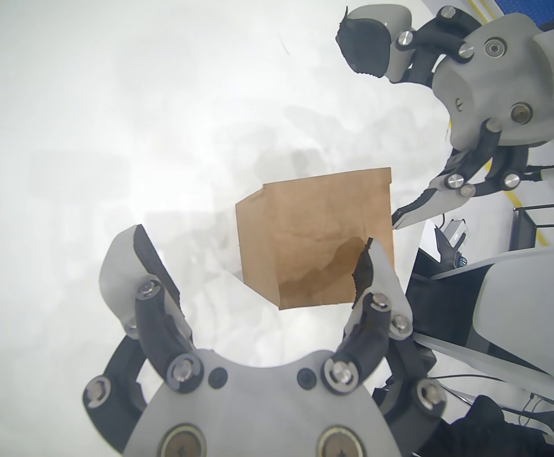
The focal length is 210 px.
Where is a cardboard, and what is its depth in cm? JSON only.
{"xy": [304, 232], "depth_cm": 12.5}
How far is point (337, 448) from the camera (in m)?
0.043
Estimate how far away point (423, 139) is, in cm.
31.4
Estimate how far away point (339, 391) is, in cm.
5.1
